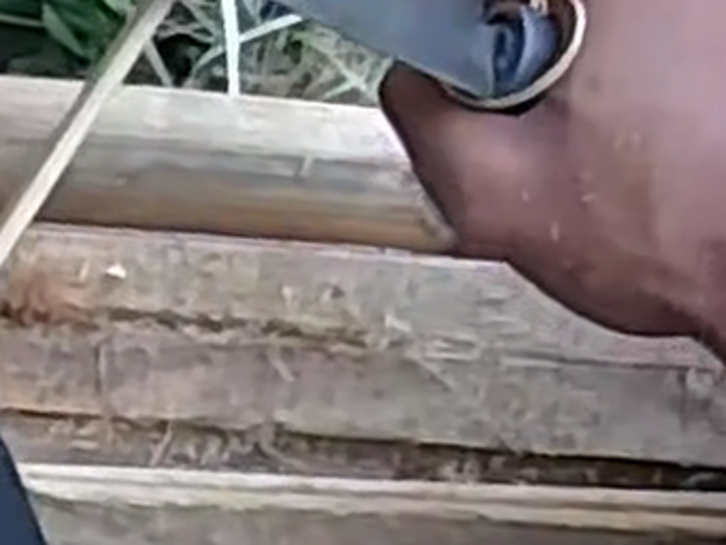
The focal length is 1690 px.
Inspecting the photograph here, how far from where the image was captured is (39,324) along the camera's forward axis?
50.4 cm

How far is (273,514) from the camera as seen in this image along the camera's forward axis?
0.407 metres

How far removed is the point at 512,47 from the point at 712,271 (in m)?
0.057

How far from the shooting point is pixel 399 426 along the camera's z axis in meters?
0.500

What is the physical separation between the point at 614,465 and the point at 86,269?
166 millimetres

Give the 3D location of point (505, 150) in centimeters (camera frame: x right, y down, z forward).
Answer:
(2.7, -2.4, 32.8)

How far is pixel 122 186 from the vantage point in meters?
0.511

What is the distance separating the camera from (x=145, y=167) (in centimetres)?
50.9

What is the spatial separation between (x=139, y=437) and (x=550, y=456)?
12.1cm

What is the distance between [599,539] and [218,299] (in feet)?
0.505

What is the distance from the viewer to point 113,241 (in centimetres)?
51.2

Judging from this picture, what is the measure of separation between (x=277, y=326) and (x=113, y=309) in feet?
0.163

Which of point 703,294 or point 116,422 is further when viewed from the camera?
point 116,422

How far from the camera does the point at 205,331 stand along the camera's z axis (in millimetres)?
507

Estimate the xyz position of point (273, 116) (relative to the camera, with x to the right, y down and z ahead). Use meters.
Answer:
(-0.027, -0.048, 0.517)

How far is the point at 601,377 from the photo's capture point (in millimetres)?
503

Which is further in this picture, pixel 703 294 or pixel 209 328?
pixel 209 328

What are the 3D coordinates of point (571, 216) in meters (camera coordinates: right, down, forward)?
(0.039, -0.011, 0.324)

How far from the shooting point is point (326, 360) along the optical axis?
0.503m

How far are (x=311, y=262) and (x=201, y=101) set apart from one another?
60mm

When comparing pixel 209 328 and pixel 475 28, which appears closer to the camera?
pixel 475 28
